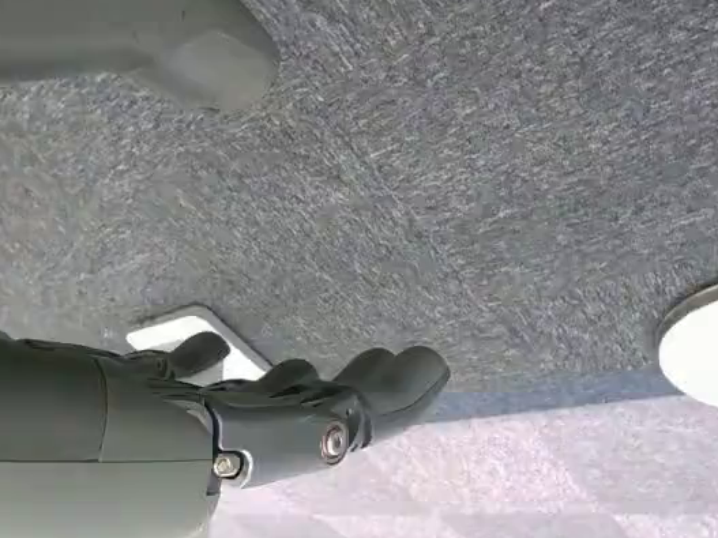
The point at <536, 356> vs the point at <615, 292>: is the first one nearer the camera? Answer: no
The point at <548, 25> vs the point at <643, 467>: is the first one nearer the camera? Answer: yes
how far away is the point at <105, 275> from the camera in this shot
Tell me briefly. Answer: It's roughly 108.7 cm from the lens.
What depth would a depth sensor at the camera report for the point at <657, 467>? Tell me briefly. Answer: Approximately 123.8 cm.
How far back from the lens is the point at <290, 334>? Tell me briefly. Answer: Its depth is about 112.4 cm.
